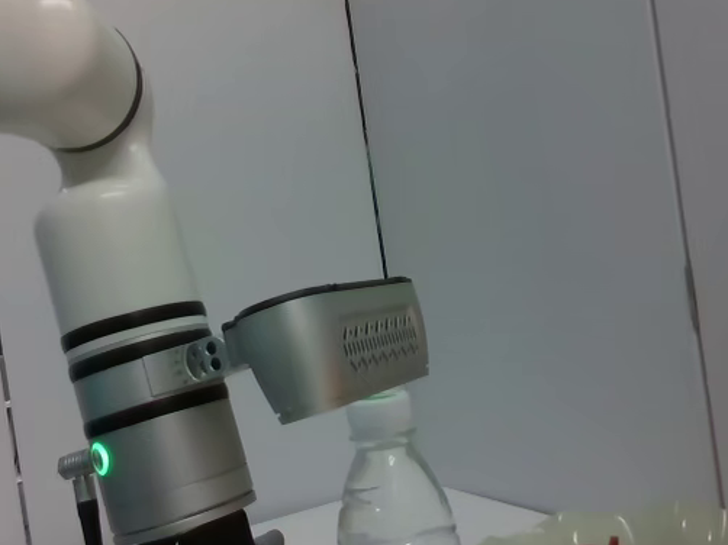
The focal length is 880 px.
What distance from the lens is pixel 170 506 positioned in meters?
0.302

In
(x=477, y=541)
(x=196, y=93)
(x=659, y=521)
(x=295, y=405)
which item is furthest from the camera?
(x=196, y=93)

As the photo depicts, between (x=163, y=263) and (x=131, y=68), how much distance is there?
75 mm

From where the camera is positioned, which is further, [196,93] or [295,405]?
[196,93]

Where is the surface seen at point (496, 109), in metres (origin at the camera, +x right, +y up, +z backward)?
(0.119, 0.146, -0.792)

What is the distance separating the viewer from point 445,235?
0.880 m

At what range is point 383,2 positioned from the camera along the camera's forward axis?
0.920 m

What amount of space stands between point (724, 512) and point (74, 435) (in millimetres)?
576

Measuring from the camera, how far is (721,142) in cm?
60.2

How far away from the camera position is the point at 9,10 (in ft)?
0.980

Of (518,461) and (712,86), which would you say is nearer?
(712,86)

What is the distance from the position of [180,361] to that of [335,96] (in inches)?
27.23

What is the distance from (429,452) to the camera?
95.8cm

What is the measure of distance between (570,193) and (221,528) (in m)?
0.497

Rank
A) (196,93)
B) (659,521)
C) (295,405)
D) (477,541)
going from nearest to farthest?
(295,405)
(659,521)
(477,541)
(196,93)

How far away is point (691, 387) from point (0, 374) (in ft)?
1.966

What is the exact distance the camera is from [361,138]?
97.7 cm

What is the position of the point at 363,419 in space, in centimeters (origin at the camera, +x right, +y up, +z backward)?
(0.0, -7.1, -42.2)

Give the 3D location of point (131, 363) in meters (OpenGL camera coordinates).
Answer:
(-0.083, -0.032, -0.310)

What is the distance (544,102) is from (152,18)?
0.406m

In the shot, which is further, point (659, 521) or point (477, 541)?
point (477, 541)

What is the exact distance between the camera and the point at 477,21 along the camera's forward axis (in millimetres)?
798

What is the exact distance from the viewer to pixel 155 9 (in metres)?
0.886
